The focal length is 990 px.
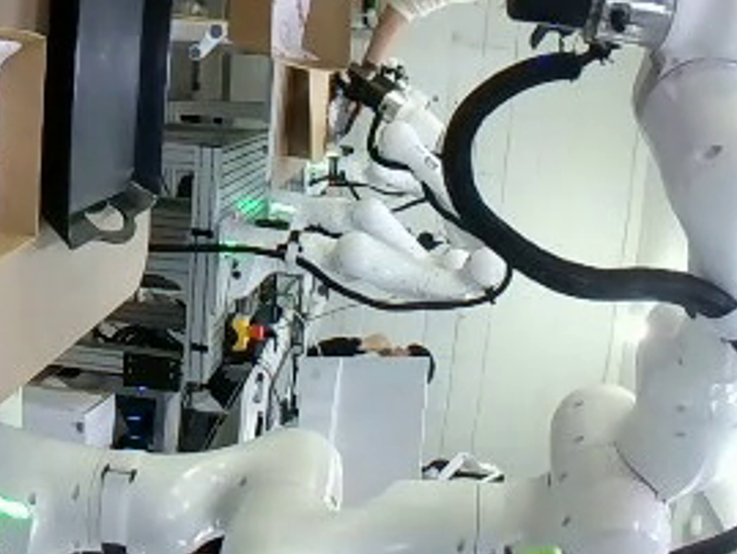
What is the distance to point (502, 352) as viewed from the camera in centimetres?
461.3

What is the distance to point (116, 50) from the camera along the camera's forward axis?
0.886 meters

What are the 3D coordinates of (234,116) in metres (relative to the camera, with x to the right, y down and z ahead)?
(-0.369, -0.446, 2.717)

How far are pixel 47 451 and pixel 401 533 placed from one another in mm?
385

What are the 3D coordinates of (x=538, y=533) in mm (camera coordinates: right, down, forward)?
(152, 224, 849)

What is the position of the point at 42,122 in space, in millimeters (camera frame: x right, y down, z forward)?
(-234, -112, 684)

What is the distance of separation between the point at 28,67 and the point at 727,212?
1.620ft

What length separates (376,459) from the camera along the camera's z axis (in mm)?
3052

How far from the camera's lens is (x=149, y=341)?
263.9 cm

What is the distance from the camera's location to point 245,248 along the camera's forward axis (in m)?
2.514

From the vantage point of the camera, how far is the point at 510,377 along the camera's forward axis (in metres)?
4.643

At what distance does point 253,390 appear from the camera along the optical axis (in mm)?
2888

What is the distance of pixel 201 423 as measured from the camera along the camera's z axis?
3034 mm

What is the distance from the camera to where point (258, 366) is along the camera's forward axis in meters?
2.864
